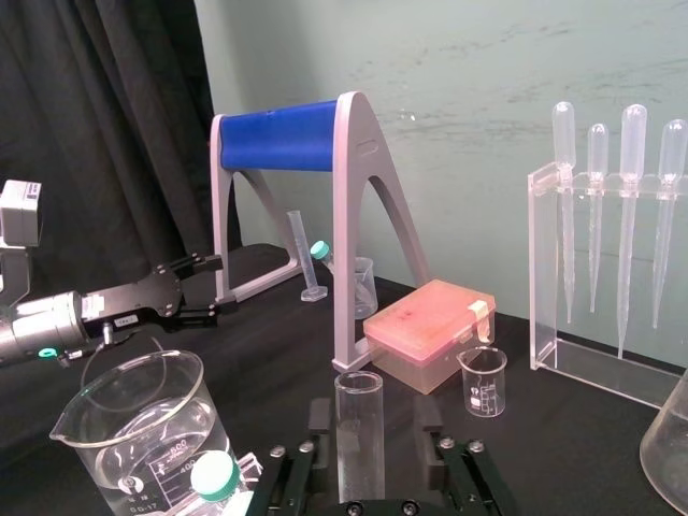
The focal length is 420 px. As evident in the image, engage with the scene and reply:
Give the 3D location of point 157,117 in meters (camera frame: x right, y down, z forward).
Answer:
(-0.403, -0.311, 0.889)

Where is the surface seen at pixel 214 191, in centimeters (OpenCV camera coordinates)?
(-19.5, -10.6, 61.6)

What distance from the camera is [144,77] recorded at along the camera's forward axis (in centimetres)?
86.5

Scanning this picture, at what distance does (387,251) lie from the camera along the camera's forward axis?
1044mm

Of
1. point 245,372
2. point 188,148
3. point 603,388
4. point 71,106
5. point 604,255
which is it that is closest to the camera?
point 603,388

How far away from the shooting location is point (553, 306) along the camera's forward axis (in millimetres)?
405

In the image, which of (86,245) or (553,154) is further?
(86,245)

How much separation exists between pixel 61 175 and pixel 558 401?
1207 mm

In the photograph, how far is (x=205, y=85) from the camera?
3.761ft

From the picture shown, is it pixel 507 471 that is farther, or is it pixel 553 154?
pixel 553 154

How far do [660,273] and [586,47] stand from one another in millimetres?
388

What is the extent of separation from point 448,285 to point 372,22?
1.940ft

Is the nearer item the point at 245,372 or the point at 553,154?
the point at 245,372

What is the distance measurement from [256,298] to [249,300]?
11 mm

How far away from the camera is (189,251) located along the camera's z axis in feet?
3.319

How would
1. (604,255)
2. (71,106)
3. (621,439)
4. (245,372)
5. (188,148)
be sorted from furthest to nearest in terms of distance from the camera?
1. (71,106)
2. (188,148)
3. (604,255)
4. (245,372)
5. (621,439)

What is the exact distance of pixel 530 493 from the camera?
0.967 feet

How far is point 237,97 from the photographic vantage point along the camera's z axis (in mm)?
1306

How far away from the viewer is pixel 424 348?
1.260 ft

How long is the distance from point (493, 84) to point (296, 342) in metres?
0.507

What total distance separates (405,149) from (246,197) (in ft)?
2.351

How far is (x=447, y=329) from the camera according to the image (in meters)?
0.404

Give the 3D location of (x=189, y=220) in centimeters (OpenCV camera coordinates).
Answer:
(-36.4, -10.1, 97.2)
